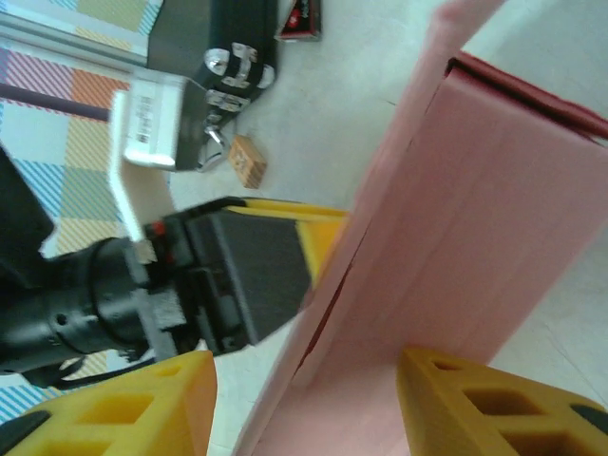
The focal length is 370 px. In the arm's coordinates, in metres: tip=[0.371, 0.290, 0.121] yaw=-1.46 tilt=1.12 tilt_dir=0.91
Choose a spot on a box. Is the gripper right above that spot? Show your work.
Box: at (475, 218)
Where the gripper would land: (305, 370)
Gap right in the image ≈ 0.040 m
Gap up in the image ≈ 0.033 m
Image right, in the arm's axes = (cos(yaw), sin(yaw)) = (cos(-1.46), sin(-1.46)) = (0.111, -0.994)
Image up, in the arm's axes = (-sin(yaw), cos(yaw)) = (0.994, 0.111)
Move = gap right · image right + gap up · image up = 0.040 · (0.111, -0.994) + 0.033 · (0.994, 0.111) = (0.037, -0.036) m
New position = tip + move = (0.371, 0.290) + (0.037, -0.036) = (0.408, 0.254) m
Distance to move = √(0.037² + (-0.036)²) = 0.052 m
Lined up (within 0.02 m)? 0.052 ≥ 0.02, so no
